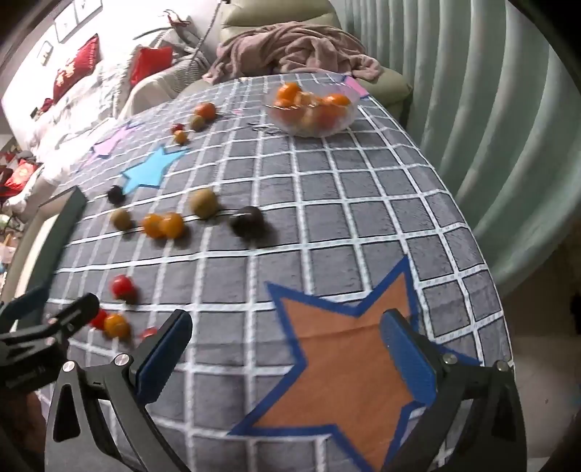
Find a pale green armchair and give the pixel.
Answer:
(272, 14)

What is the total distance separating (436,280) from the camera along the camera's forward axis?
0.136 m

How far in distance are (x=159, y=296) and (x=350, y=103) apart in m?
0.280

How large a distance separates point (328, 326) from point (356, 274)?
0.042m

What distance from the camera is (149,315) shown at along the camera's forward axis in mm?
143

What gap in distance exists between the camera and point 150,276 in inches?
6.40

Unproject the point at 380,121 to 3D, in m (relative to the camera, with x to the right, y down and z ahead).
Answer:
(0.138, -0.183, 0.264)

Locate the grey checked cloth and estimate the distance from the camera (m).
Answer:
(326,203), 0.187 m

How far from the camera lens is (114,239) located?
0.193 metres

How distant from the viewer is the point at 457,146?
0.475 meters

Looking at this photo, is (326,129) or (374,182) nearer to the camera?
(374,182)

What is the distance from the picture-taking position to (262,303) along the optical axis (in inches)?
5.65

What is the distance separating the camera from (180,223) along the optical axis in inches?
6.85

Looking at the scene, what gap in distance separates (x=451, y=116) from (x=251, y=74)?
2.515 feet

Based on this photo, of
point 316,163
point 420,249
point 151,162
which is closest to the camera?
point 420,249

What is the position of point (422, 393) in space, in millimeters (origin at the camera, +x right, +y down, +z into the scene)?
(50, 53, 57)

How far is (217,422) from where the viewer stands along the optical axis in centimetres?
10.0

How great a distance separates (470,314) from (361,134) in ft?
0.781

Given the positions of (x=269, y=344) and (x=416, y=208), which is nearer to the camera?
(x=269, y=344)
